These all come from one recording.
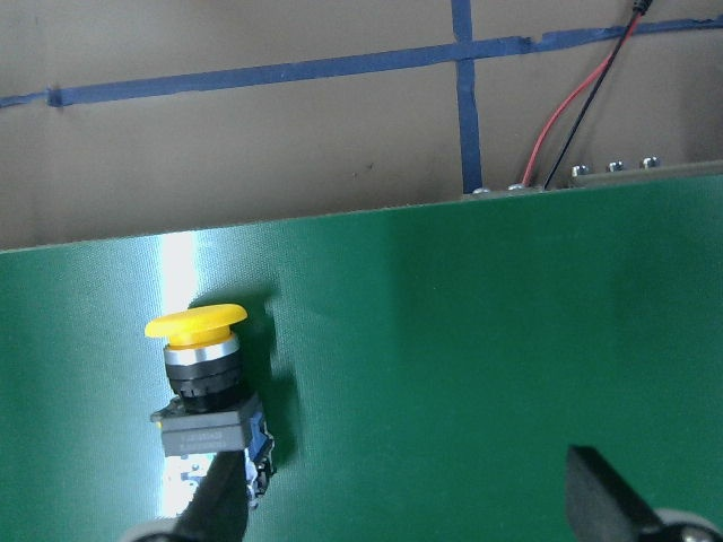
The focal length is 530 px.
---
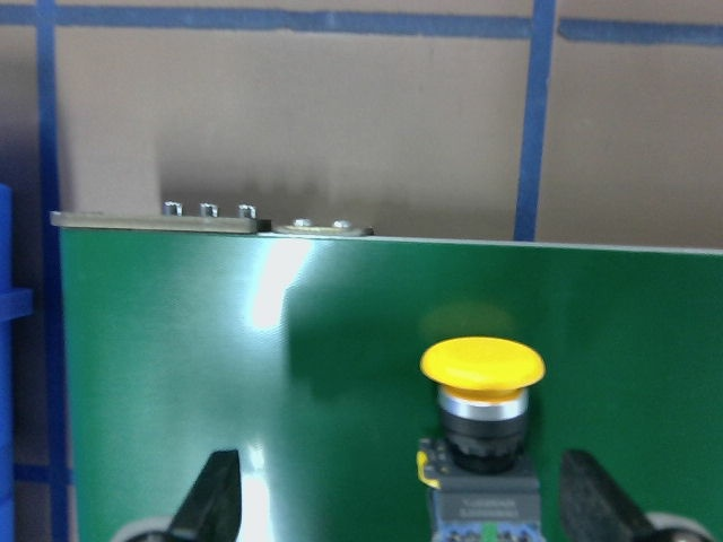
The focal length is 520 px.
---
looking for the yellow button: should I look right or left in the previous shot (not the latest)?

left

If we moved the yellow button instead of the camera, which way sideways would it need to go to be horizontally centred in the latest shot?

left

